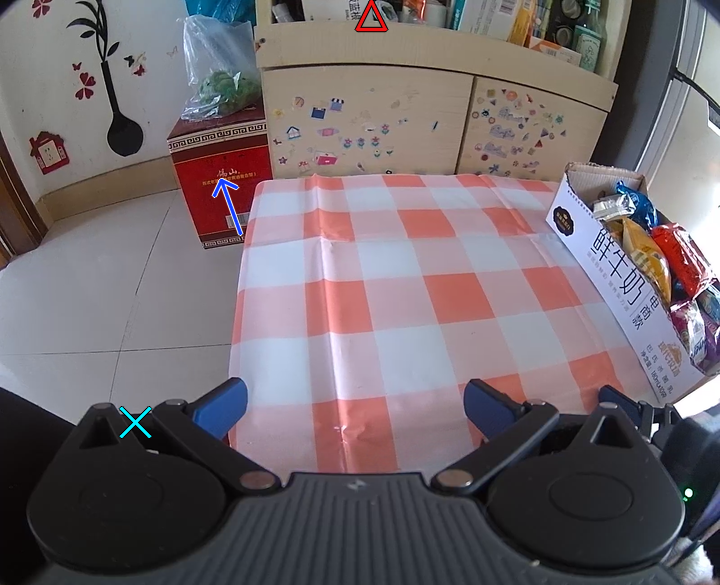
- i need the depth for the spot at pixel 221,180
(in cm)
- 59.9 cm
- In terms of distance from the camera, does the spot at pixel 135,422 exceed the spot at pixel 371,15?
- no
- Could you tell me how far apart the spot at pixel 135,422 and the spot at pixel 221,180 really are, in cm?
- 62.4 cm
